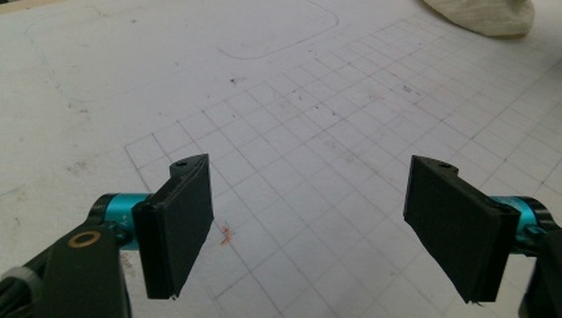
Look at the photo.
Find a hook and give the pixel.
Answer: no hook visible
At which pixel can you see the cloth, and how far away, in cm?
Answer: (483, 13), 30.8cm
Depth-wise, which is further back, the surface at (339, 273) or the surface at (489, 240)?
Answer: surface at (339, 273)
